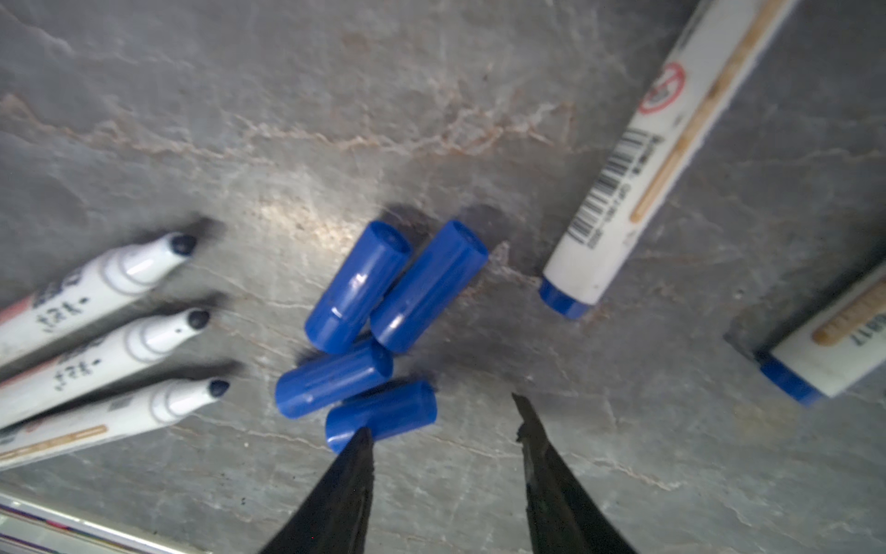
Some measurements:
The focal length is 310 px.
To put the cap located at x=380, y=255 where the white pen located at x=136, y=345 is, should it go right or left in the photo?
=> left
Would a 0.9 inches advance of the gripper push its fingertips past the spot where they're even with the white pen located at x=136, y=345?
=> yes
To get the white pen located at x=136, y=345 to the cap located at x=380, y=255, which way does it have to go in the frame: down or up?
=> up
